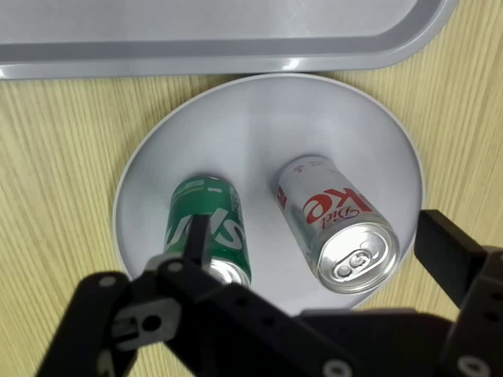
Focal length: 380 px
<question>From the camera's spot, on which side of the green Sprite can @ (204, 195) should I tell someone to look for the silver Diet Coke can @ (344, 233), left or right?</question>
<answer>right</answer>
<question>Which side of the silver Diet Coke can @ (344, 233), left or right from the camera's view, is nearer to the green Sprite can @ (204, 195) for a hand to reach in?</question>
<answer>left</answer>
